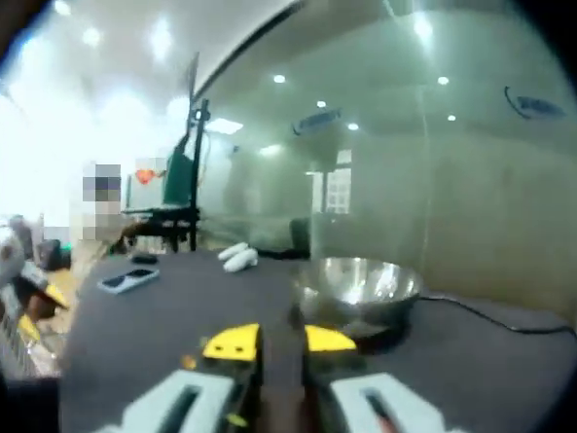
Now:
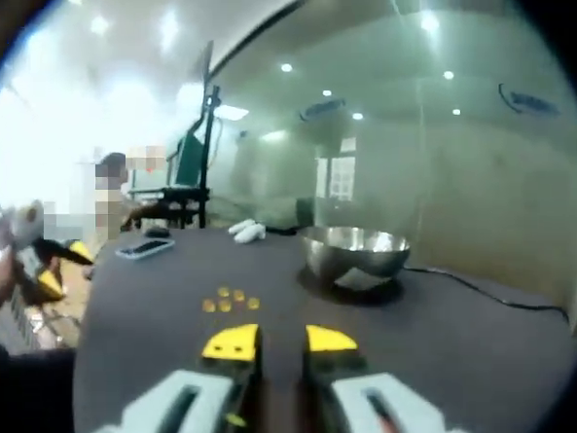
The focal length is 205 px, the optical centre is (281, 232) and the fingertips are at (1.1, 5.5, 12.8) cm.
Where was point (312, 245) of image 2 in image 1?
[305, 292]
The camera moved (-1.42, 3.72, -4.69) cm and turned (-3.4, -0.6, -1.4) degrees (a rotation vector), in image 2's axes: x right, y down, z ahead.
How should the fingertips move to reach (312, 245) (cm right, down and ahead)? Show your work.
In image 1: (305, 292)
Lens distortion: small
Without the rotation = (305, 292) rotated by (3.4, 0.6, 1.4) degrees = (305, 280)
Parallax in y = 280 - 245 = 35 px
Pixels from centre = 280 - 232 = 48 px
Depth = (focal length * move down - pixels from centre * move ahead) / parallax = (205 * 3.72 - 48 * (-4.69)) / 35 = (762.6 - (-225.12)) / 35 = 987.72 / 35 = 28.2 cm
Right of the camera = (x - centre x) * depth / focal length = (312 - 281) * 28.2 / 205 = 4.3 cm
Down from the camera = (y - centre y) * depth / focal length = (245 - 232) * 28.2 / 205 = 1.8 cm
Offset = (right, down, depth) - fingertips = (4.3, 1.8, 28.2) - (1.1, 5.5, 12.8) = (3.2, -3.7, 15.4) cm
Between the fingers? no
